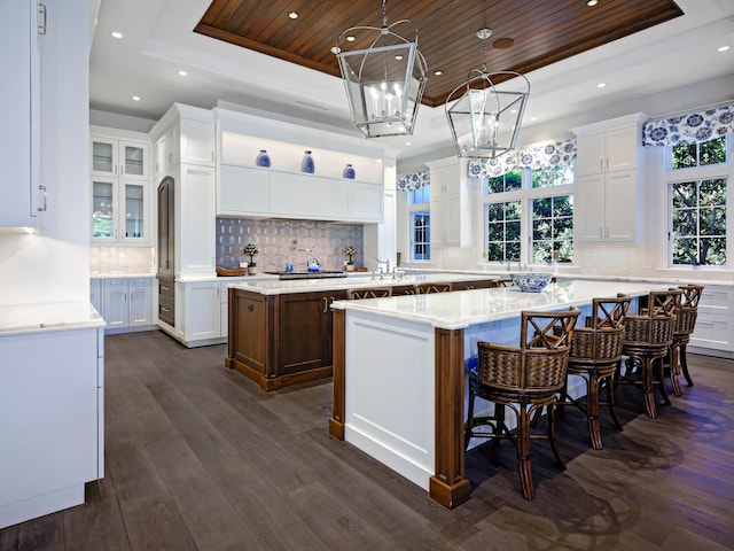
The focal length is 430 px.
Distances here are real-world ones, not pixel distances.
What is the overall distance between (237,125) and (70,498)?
15.9ft

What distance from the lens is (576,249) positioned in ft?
21.1

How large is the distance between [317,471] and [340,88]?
499 cm

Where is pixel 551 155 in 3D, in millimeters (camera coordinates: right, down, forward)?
(2816, -1834, 6598)

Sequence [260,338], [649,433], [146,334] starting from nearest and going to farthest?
[649,433]
[260,338]
[146,334]

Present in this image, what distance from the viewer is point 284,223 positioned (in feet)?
22.5

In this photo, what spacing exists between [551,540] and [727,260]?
5043 mm

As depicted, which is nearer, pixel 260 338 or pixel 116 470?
pixel 116 470

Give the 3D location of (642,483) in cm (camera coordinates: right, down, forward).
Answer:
(141, 107, 221)

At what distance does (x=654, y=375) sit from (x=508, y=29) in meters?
3.69

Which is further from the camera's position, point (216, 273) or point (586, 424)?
point (216, 273)

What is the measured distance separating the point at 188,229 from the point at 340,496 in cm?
437

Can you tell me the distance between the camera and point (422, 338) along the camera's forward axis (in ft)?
7.19

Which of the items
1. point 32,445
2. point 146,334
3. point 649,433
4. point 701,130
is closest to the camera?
point 32,445

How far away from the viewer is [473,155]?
10.9 feet

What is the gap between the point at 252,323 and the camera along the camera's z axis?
13.2 ft

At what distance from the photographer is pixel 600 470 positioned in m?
2.35

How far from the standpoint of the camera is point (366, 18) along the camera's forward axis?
419cm

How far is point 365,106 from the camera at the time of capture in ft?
8.24

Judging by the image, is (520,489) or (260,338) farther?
(260,338)

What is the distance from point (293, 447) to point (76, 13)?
111 inches

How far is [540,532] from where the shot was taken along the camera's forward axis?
182 cm

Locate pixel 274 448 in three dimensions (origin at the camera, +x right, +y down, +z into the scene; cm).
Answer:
(-56, 105, 262)
